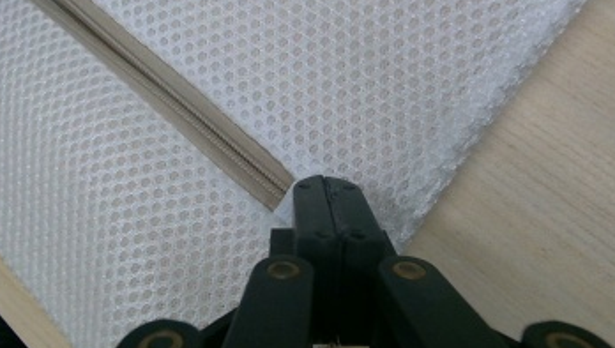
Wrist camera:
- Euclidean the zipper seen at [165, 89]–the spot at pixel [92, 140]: 0.031 m.
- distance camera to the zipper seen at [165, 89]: 0.126 m.
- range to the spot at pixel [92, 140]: 0.128 m.
